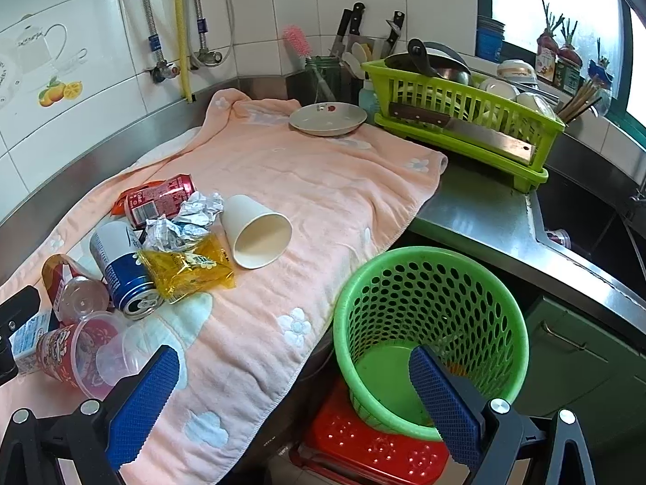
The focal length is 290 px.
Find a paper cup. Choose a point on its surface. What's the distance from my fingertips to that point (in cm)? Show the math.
Where the fingertips would meet: pixel (293, 345), depth ≈ 12.9 cm
Paper cup: pixel (259, 233), depth ≈ 34.7 cm
Ahead = object depth − fingertip depth = 34.7 − 12.9 = 21.8 cm
Right of the fingertips ≈ -4.0 cm
Down from the fingertips ≈ -7.8 cm
Distance = √(ahead² + right² + down²) = √(21.8² + (-4.0)² + (-7.8)²) = 23.5 cm
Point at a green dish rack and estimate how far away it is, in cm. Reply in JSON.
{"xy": [475, 106], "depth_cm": 37.8}
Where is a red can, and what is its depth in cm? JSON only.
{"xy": [152, 202], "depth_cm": 37.1}
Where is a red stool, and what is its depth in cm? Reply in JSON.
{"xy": [380, 465], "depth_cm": 39.7}
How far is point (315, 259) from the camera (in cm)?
33.9
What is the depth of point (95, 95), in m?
0.40
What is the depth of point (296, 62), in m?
0.64
